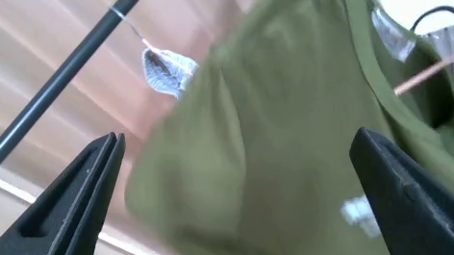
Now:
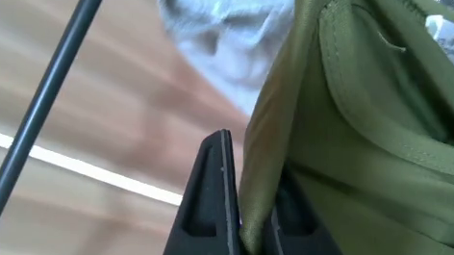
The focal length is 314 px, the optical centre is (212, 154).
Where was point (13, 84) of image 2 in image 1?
out of view
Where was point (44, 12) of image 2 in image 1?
[32, 54]
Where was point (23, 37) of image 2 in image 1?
[7, 70]
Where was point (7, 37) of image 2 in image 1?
out of view
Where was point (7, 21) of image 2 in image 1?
out of view
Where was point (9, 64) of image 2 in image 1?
out of view
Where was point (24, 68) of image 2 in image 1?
out of view
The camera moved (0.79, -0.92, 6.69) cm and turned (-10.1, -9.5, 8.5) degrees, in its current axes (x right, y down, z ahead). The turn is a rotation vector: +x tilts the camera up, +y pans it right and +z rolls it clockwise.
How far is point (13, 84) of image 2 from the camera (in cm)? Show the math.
Match in image 1: out of view, so can't triangulate
Depth ≈ 47.9 cm
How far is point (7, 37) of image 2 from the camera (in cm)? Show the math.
Match in image 1: out of view, so can't triangulate
Depth ≈ 45.5 cm
